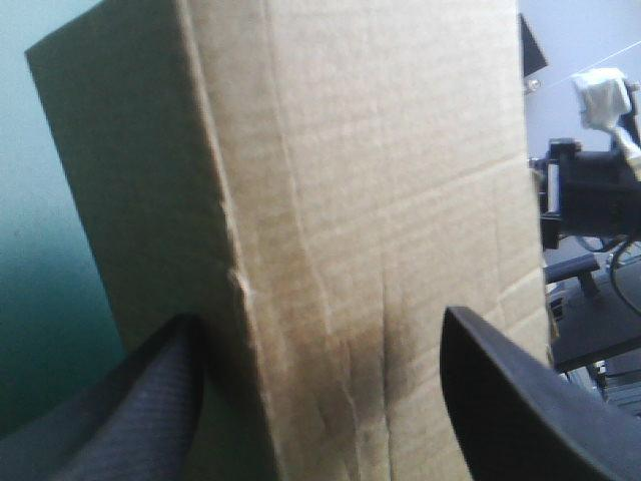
Query: can u tell if the brown board @ (x=381, y=150) is left or right of gripper
Result: Right.
Query: Along the line the hand is pointing, how far ahead of the fingertips does the brown board @ (x=381, y=150) lie?
Result: 0.021 m.
